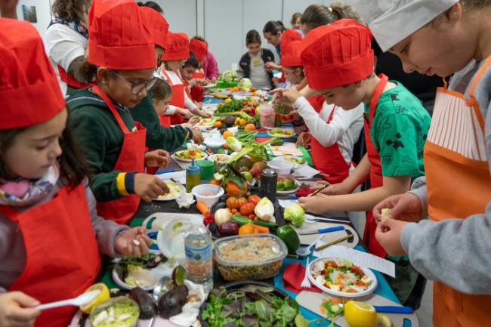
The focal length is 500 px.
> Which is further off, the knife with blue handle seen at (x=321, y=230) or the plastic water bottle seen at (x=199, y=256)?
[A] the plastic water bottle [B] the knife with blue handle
B
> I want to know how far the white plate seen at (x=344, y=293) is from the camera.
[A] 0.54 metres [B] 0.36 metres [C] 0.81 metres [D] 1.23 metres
D
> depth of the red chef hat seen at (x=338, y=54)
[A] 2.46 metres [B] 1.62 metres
B
